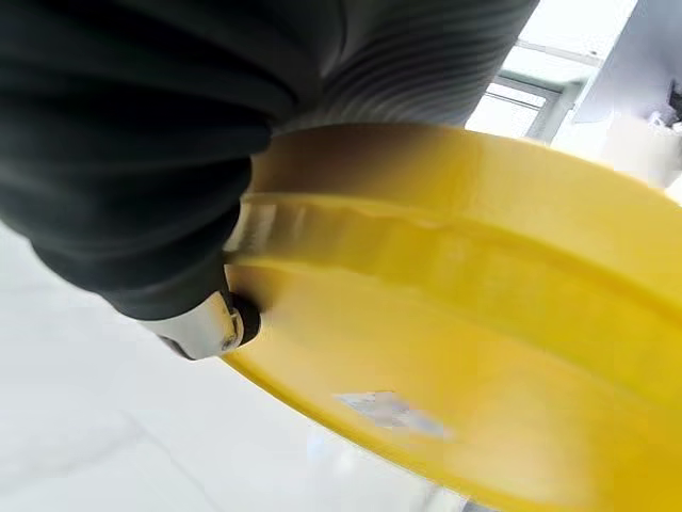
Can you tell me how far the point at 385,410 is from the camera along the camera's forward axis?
0.150 m

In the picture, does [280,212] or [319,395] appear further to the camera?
[319,395]

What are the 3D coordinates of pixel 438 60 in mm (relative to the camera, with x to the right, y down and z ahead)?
(26, -49, 76)

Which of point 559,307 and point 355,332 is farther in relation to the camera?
point 355,332

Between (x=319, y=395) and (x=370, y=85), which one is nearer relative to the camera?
(x=370, y=85)

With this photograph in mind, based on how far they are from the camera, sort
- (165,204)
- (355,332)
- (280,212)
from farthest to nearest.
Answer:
(355,332), (280,212), (165,204)

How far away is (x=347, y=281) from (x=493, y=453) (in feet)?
0.395

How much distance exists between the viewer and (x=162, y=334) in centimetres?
9.0

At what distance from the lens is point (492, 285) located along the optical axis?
6.2 centimetres

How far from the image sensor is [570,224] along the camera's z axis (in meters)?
0.063

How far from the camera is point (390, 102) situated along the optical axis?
8.8cm

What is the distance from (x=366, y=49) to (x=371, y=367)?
9.6 centimetres

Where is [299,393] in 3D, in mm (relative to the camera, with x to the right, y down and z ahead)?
(-14, 68, 191)

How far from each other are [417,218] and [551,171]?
0.029m

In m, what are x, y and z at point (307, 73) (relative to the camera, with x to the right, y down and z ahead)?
(-0.003, -0.036, 0.061)

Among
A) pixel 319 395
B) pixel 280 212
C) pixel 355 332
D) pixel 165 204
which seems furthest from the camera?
pixel 319 395

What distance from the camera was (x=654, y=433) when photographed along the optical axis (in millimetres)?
79

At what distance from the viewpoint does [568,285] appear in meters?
0.061

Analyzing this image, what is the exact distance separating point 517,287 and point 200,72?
0.064 metres

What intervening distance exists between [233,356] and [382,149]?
144mm

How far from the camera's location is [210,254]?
0.070m

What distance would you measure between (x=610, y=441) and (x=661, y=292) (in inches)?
2.26

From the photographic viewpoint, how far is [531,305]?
62 millimetres
